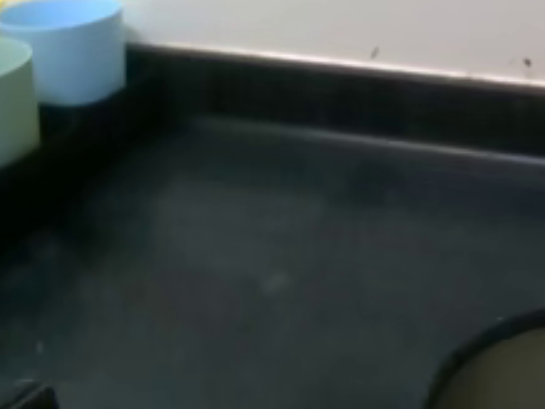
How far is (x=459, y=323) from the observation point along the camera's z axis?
369 mm

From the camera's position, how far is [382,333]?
0.37 metres

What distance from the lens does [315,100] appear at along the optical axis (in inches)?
21.21

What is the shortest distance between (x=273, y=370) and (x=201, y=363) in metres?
0.03

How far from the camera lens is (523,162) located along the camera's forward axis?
48.5cm

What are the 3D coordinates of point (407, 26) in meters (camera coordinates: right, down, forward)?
(0.084, -0.111, 0.497)

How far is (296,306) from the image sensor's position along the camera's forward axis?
1.303 feet

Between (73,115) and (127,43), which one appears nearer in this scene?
(73,115)

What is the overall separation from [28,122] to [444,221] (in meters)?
0.23

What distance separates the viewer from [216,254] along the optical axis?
0.44 metres

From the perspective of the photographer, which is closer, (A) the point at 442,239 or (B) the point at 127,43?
(A) the point at 442,239

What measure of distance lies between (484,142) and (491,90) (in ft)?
0.12

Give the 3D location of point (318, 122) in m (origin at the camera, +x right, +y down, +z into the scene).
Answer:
(0.032, -0.054, 0.546)

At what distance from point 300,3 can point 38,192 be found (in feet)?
0.63

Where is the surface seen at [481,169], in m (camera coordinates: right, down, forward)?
(0.128, -0.021, 0.486)

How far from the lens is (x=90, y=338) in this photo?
39.9cm

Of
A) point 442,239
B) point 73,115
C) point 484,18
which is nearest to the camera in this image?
point 442,239

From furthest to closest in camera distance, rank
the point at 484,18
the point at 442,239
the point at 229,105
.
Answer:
the point at 229,105 > the point at 484,18 > the point at 442,239

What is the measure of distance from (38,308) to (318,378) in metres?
0.15

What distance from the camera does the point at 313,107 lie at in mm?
543

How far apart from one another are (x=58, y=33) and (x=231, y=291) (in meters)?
0.20

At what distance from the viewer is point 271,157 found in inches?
20.83

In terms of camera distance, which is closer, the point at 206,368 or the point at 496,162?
the point at 206,368
